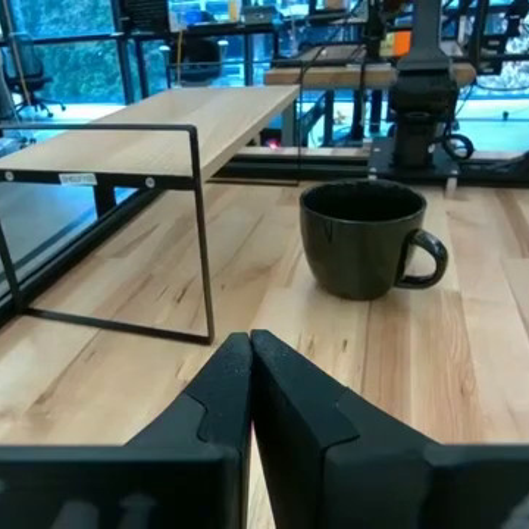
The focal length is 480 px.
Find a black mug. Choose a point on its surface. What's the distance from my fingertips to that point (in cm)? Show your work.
Where the fingertips would meet: pixel (247, 352), depth ~ 11.0 cm
Black mug: pixel (350, 269), depth ~ 42.0 cm
Forward = object depth - fingertip depth = 42.0 - 11.0 = 31.0 cm
Right of the fingertips ~ 12.0 cm
Down from the fingertips ~ -1.9 cm
Straight-line distance = sqrt(forward**2 + right**2 + down**2) = sqrt(31.0**2 + 12.0**2 + (-1.9)**2) = 33.3 cm
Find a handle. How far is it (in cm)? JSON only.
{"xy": [422, 240], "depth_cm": 40.3}
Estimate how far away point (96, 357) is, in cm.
40.1
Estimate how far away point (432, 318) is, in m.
0.412
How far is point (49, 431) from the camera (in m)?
0.333
